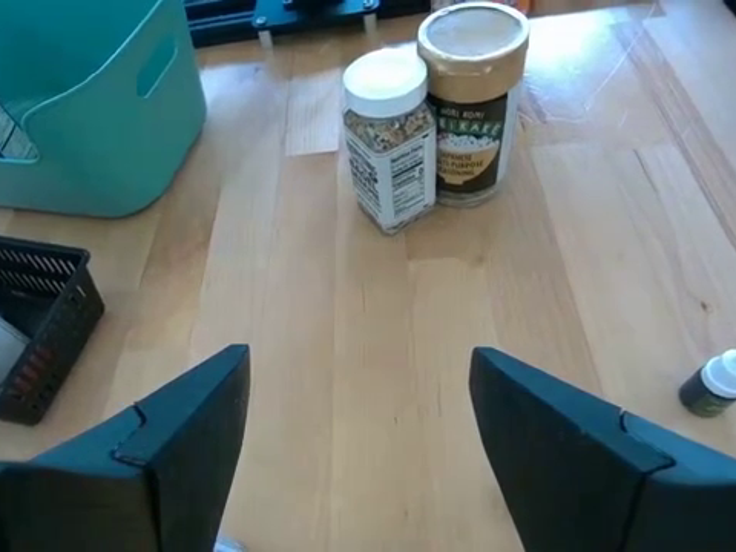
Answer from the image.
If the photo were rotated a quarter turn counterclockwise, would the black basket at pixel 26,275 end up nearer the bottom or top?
bottom
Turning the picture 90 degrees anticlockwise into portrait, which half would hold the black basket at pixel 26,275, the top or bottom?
bottom
